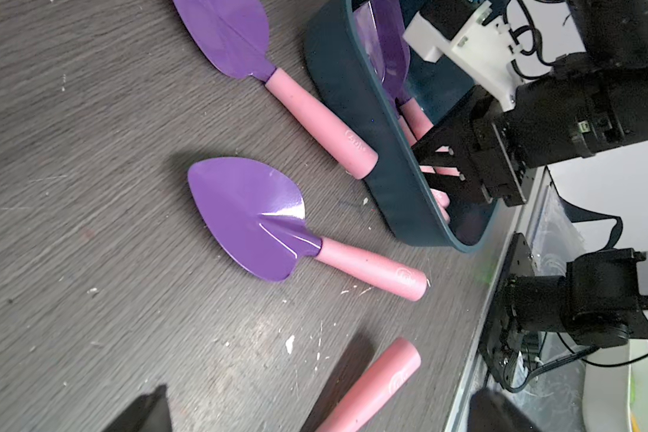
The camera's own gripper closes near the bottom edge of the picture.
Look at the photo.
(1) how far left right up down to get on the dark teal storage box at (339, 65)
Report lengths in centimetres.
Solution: right: 2, up: 3
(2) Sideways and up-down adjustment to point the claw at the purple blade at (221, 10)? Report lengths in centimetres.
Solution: left: 6, up: 7
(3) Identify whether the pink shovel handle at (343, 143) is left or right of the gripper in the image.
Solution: right
